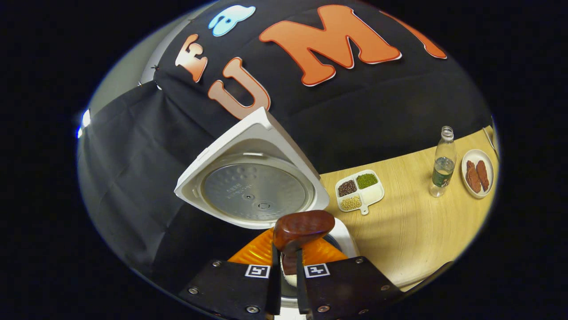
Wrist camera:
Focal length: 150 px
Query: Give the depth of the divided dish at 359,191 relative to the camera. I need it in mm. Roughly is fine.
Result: 420 mm
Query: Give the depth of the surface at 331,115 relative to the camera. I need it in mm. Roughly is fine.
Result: 445 mm
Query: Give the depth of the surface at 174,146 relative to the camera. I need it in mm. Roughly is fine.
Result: 568 mm
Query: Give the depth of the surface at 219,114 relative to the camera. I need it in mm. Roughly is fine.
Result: 619 mm
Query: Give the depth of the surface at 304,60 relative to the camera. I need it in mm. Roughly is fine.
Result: 324 mm
